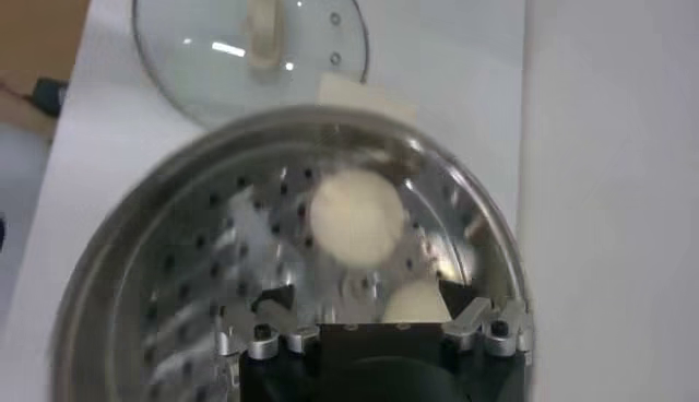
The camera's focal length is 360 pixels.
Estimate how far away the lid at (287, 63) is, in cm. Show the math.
Actual size ≈ 26.7 cm
Endpoints: (144, 63), (367, 63)
Apparent size = 367 − 144 = 223 px
Depth = focal length × actual size / apparent size = 360 × 26.7 / 223 = 43.1 cm
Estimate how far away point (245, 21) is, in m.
0.44
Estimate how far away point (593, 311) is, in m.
0.45
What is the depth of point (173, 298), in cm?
25.3
